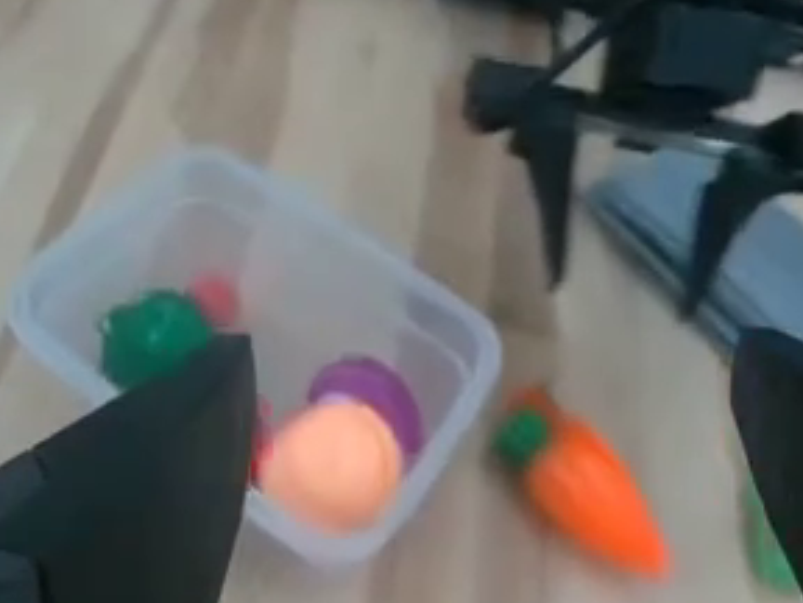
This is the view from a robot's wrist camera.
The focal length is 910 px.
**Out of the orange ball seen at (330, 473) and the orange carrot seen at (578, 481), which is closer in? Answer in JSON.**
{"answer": "orange ball"}

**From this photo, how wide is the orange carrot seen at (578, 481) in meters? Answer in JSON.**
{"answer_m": 0.04}

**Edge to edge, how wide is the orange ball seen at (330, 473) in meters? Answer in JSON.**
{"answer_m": 0.05}

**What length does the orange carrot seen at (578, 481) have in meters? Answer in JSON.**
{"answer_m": 0.09}

